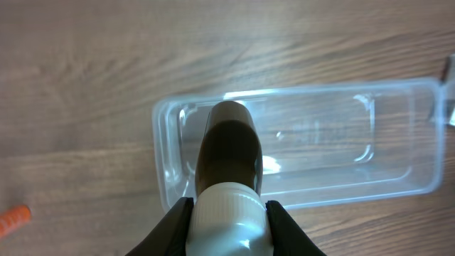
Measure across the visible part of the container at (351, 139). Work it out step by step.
Physical span ≈ 18.8 cm
Edges: (296, 87), (306, 206)
Span in pixels = √((306 − 296)² + (206 − 87)²) = 119 px
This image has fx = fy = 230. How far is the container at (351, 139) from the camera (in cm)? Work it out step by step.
Depth = focal length × physical span ÷ span in pixels = 230 × 18.8 ÷ 119 = 36.3 cm
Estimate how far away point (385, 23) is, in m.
0.34
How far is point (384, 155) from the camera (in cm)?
36.6
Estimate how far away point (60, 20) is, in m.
0.31
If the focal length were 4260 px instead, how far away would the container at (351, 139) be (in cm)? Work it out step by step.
Depth = focal length × physical span ÷ span in pixels = 4260 × 18.8 ÷ 119 = 673.0 cm
